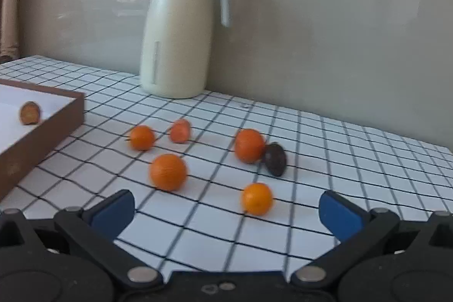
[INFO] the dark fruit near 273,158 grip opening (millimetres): 30
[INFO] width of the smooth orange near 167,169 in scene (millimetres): 38
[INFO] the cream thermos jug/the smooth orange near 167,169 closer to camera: smooth orange
